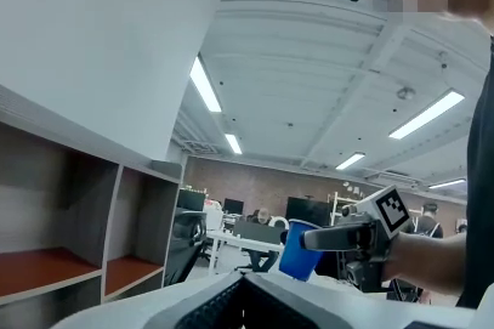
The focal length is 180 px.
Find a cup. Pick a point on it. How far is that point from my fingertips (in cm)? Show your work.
Where the fingertips would meet: pixel (252, 267), depth ~ 11.0 cm
Cup: pixel (297, 250), depth ~ 24.1 cm
Ahead = object depth - fingertip depth = 24.1 - 11.0 = 13.1 cm
Right of the fingertips ~ 7.3 cm
Down from the fingertips ~ 4.1 cm
Total distance = sqrt(ahead**2 + right**2 + down**2) = sqrt(13.1**2 + 7.3**2 + 4.1**2) = 15.5 cm
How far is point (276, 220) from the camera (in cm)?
271.5
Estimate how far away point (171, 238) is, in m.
0.82
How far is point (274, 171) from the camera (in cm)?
459.6
